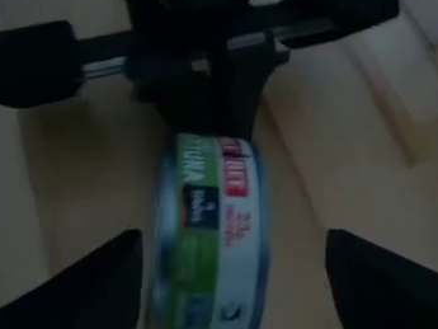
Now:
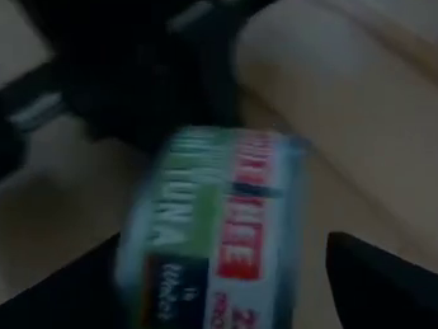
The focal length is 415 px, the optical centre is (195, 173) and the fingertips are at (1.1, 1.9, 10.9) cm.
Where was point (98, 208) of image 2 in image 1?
[116, 148]
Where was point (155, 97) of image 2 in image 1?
[193, 90]
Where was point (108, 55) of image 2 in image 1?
[170, 46]
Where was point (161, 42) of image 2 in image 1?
[213, 53]
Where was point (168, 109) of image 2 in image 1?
[198, 102]
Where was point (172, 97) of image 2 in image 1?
[205, 94]
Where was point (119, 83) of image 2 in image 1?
[171, 70]
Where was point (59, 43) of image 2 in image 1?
[138, 25]
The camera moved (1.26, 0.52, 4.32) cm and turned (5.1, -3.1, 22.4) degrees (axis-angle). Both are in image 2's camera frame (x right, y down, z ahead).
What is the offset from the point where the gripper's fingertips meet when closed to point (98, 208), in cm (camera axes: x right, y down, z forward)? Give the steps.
Same point in image 1: (116, 148)
Lens distortion: small
With the camera's turn undone = (116, 148) rotated by (-5.1, 3.1, -22.4) degrees = (142, 212)
Shift in x = 142 − 98 = 44 px
Pixels from centre = 142 − 195 = -53 px
Depth = (focal length × move right − pixels from centre × move ahead) / shift = (415 × 1.26 − (-53) × 4.32) / 44 = (522.9 − (-228.96)) / 44 = 751.86 / 44 = 17.1 cm
Right of the camera = (x − centre x) × depth / focal length = (98 − 195) × 17.1 / 415 = -4.0 cm
Down from the camera = (y − centre y) × depth / focal length = (208 − 173) × 17.1 / 415 = 1.4 cm
From the fingertips = (right, down, depth) − fingertips = (-4.0, 1.4, 17.1) − (1.1, 1.9, 10.9) = (-5.1, -0.5, 6.2) cm
Is that point where the fingertips would close? no
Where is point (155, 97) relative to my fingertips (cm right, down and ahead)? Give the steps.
Same point in image 1: (193, 90)
Lens distortion: small
With the camera's turn undone = (193, 90) rotated by (-5.1, 3.1, -22.4) degrees = (191, 130)
Shift in x = 191 − 155 = 36 px
Pixels from centre = 191 − 195 = -4 px
Depth = (focal length × move right − pixels from centre × move ahead) / shift = (415 × 1.26 − (-4) × 4.32) / 36 = (522.9 − (-17.28)) / 36 = 540.18 / 36 = 15.0 cm
Right of the camera = (x − centre x) × depth / focal length = (155 − 195) × 15.0 / 415 = -1.4 cm
Down from the camera = (y − centre y) × depth / focal length = (97 − 173) × 15.0 / 415 = -2.7 cm
From the fingertips = (right, down, depth) − fingertips = (-1.4, -2.7, 15.0) − (1.1, 1.9, 10.9) = (-2.5, -4.6, 4.1) cm
Is that point where the fingertips would close? no
